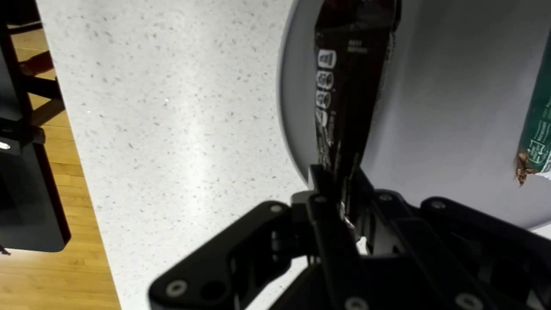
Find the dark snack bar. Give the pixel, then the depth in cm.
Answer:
[353,86], 12.7 cm

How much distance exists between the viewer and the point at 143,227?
274 mm

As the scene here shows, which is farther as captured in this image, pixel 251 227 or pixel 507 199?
pixel 507 199

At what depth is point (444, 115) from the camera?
0.211 metres

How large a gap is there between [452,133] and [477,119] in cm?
1.7

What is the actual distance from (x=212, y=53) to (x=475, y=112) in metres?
0.177

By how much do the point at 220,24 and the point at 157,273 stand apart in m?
0.243

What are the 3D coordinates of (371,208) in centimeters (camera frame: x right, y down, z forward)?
(3.7, 2.3, 12.6)

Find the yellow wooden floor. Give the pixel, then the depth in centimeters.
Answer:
(71, 190), 134.1 centimeters

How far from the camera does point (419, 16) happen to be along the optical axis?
180 millimetres

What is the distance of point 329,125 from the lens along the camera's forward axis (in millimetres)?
138

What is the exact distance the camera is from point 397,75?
7.80 inches

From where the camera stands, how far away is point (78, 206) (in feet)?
4.581

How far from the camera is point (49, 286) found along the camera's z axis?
5.633 ft

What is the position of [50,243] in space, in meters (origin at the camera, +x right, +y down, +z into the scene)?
(-0.289, 0.117, 0.399)

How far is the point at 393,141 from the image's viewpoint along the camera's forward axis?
222mm

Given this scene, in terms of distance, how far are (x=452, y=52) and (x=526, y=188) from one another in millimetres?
131

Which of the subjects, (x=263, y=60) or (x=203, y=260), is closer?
(x=203, y=260)

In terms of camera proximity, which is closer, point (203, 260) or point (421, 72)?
point (203, 260)
